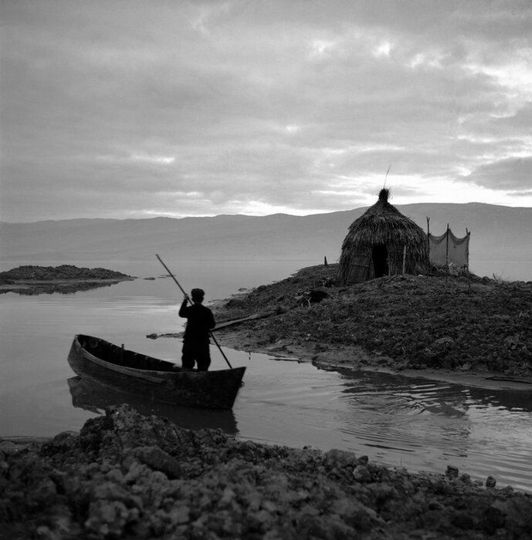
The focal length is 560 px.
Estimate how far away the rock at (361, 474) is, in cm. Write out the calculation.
Edge pixels: (352, 473), (370, 473)
Real size ≈ 16.0 cm
Size in the image = 370 - 352 = 18 px
Distance = focal length * real size / size in the image = 560 * 16.0 / 18 = 497.8 cm
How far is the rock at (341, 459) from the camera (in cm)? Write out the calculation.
Edge pixels: (325, 455), (357, 461)
Real size ≈ 30.7 cm
Size in the image = sqrt((357 - 325)^2 + (461 - 455)^2) = 33 px
Distance = focal length * real size / size in the image = 560 * 30.7 / 33 = 521.0 cm
